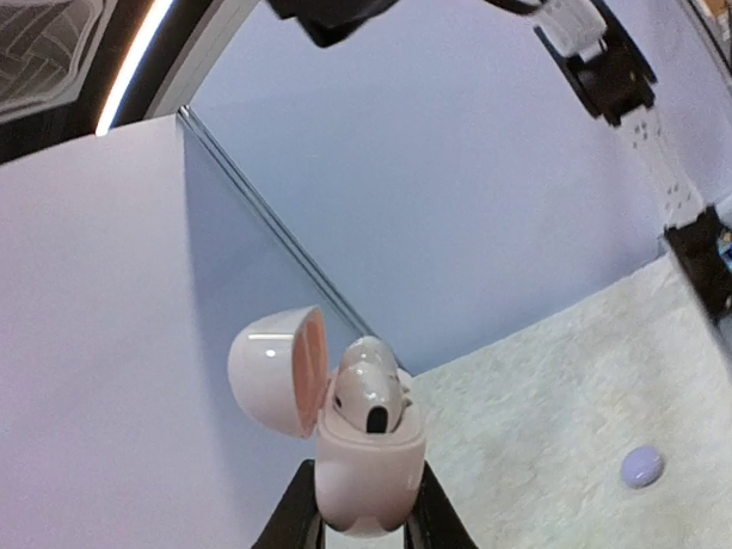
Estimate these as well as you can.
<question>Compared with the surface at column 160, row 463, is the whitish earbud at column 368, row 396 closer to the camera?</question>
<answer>yes</answer>
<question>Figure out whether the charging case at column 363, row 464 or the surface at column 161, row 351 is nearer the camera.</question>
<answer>charging case at column 363, row 464</answer>
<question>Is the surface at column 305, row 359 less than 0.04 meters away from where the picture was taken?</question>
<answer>no</answer>
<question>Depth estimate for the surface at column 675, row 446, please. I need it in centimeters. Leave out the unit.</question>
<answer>34.2</answer>
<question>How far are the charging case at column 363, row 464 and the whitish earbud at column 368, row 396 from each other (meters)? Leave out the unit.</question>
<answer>0.013</answer>
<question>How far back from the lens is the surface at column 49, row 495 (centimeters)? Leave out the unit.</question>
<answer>40.9</answer>
